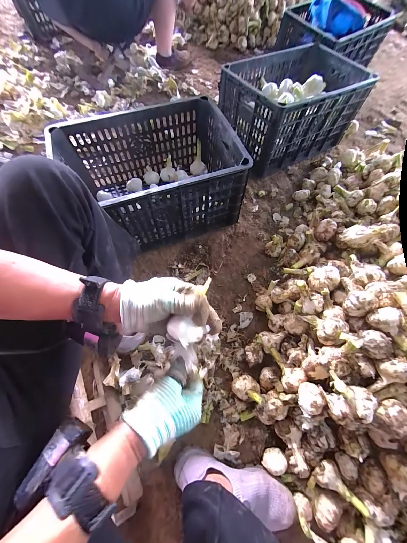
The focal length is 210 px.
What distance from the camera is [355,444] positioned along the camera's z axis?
38.0 cm

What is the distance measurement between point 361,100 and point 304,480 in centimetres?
110.4

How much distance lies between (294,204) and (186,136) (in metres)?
0.420

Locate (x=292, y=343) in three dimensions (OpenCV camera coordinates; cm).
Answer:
(21.3, 17.2, 49.6)

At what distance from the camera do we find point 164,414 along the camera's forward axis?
226 mm

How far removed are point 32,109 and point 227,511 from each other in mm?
1285

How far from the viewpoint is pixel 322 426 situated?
429 millimetres

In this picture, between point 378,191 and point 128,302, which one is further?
point 378,191

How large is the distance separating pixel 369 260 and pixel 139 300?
2.043ft

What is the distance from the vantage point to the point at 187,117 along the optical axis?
0.599 m

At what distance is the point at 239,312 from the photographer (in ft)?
1.907

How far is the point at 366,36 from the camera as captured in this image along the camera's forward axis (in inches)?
33.83

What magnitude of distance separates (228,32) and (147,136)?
3.243 ft

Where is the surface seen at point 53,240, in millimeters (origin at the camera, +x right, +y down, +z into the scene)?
(-208, -43, 287)

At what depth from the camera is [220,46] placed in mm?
1103

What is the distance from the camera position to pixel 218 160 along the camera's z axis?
26.11 inches

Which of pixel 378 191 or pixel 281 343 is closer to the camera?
pixel 281 343

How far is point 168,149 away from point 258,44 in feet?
3.413

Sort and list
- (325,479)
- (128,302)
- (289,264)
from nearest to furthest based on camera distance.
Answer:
(128,302) < (325,479) < (289,264)

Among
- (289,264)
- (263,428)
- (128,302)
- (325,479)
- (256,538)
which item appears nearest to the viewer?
(128,302)

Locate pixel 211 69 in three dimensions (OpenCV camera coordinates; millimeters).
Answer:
(38, -996, 1024)

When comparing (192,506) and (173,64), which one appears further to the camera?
(173,64)

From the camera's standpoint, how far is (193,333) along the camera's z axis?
25.3 cm
